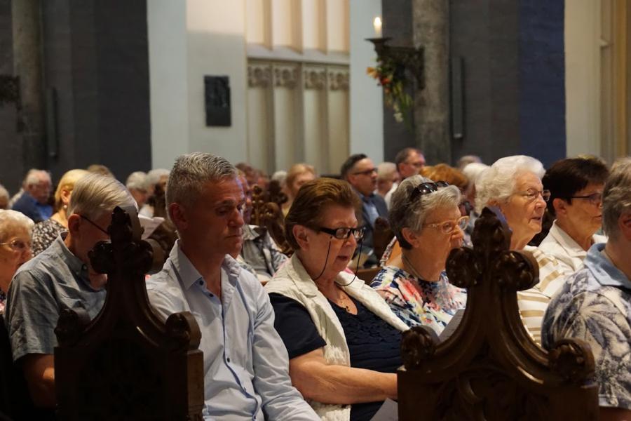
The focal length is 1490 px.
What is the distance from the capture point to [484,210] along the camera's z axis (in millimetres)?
3522

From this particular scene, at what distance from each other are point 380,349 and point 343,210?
0.54 meters

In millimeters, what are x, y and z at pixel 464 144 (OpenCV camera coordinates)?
(1722, -758, 17224)

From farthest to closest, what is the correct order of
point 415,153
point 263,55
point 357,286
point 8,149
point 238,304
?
point 263,55 → point 8,149 → point 415,153 → point 357,286 → point 238,304

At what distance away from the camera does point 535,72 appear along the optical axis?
1665 cm

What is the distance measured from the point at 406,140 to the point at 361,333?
12914 mm

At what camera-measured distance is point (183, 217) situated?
5031 millimetres

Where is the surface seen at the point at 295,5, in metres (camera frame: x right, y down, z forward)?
(-0.39, -4.00, 29.20)

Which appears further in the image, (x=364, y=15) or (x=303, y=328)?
(x=364, y=15)

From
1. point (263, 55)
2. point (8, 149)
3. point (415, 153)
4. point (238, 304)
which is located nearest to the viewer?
point (238, 304)

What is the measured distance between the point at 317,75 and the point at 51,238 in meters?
21.5

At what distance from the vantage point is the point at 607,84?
22210mm

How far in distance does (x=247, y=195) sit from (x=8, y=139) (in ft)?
34.7

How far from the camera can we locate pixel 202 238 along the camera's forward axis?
4.98 m

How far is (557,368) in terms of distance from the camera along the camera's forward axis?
343 centimetres

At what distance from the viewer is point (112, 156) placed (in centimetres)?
1974

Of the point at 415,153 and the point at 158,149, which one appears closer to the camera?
the point at 415,153

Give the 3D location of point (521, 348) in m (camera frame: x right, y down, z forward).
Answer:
(0.49, 0.33, 3.53)

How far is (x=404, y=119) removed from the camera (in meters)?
17.6

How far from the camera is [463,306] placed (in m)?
6.63

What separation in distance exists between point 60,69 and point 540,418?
672 inches

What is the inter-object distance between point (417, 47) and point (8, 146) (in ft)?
22.0
